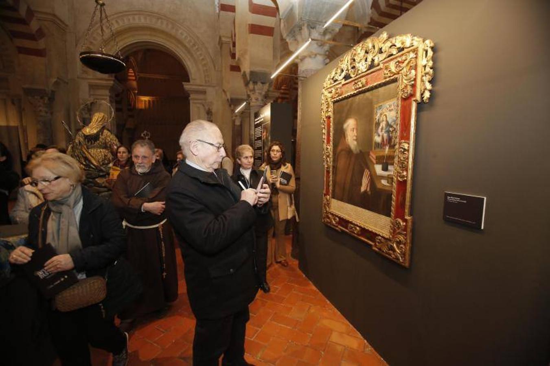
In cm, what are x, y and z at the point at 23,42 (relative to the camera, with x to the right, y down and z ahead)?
(-658, -369, 639)

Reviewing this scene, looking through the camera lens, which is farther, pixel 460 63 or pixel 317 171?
pixel 317 171

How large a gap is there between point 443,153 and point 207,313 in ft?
5.88

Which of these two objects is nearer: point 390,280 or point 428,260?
point 428,260

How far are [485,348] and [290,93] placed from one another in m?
10.7

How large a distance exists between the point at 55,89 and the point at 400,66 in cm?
922

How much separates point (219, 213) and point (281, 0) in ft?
11.7

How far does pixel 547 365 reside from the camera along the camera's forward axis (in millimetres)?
1186

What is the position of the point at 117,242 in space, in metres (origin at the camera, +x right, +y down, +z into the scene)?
(-1.09, 0.41, 1.70)

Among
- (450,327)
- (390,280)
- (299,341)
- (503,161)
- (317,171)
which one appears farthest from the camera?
(317,171)

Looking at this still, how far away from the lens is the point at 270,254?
13.4 feet

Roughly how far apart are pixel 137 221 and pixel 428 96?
2798 millimetres

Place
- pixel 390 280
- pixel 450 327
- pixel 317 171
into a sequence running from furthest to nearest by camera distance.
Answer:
1. pixel 317 171
2. pixel 390 280
3. pixel 450 327

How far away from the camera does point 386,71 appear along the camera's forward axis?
1.91 m

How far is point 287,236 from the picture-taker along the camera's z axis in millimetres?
5734

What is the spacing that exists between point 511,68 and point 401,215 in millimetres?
1065

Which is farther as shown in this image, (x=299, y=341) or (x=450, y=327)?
(x=299, y=341)

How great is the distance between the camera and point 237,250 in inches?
60.3

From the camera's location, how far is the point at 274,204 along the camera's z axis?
12.7 ft

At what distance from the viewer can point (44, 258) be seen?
147 centimetres

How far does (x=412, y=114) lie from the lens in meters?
1.71

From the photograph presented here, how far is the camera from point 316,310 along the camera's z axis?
9.62 feet

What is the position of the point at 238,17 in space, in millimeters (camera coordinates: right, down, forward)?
(-876, -3958, 5848)
